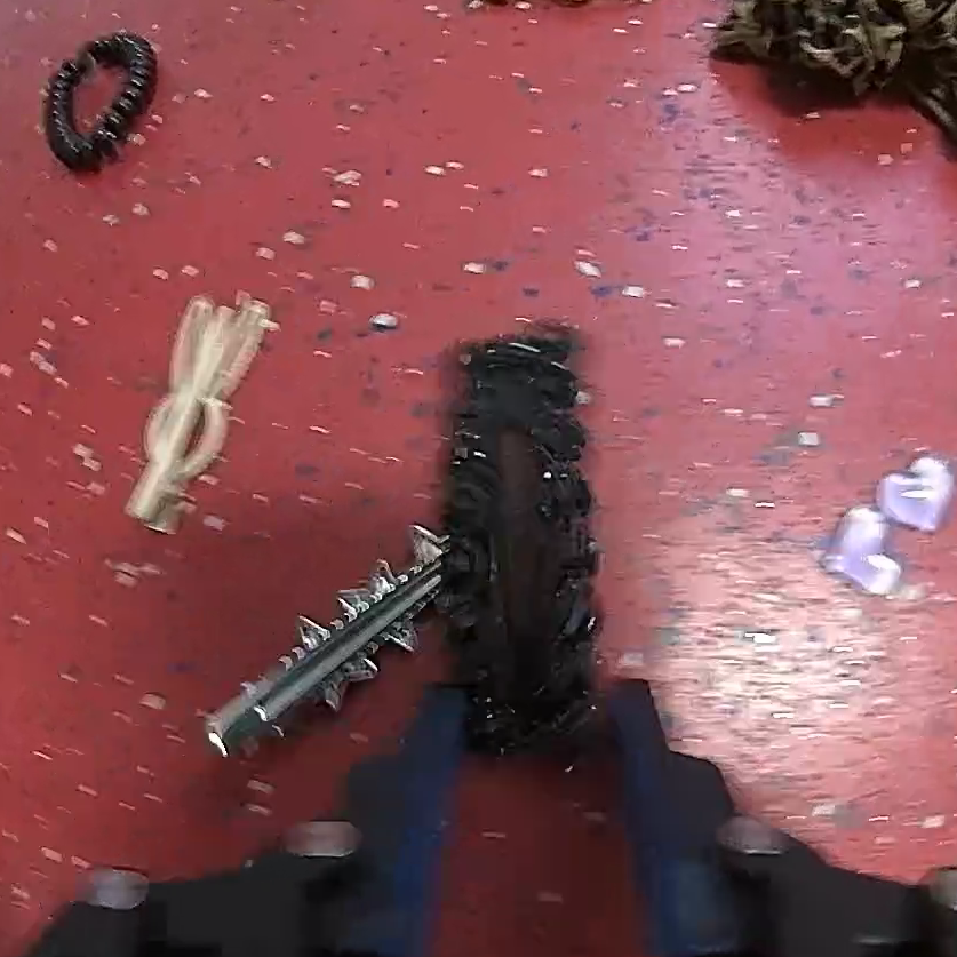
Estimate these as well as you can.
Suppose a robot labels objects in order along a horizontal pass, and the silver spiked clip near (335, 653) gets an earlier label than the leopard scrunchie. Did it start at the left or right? left
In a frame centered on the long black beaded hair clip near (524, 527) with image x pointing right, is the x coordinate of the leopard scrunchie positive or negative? positive
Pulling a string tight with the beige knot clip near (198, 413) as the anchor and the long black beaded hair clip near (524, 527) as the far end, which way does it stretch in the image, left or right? right
